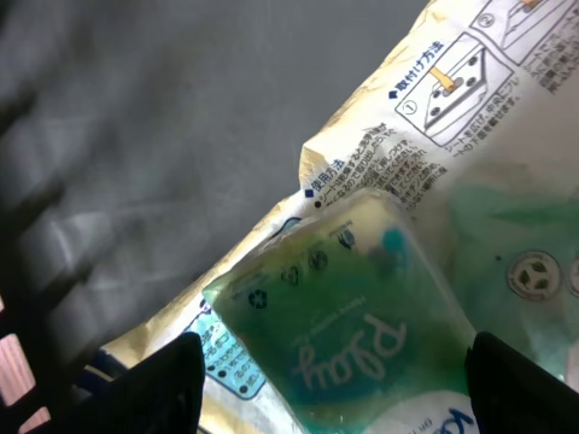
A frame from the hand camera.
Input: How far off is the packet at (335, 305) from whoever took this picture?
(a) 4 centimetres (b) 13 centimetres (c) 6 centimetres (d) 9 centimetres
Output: d
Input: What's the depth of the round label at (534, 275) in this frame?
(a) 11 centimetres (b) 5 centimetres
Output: a
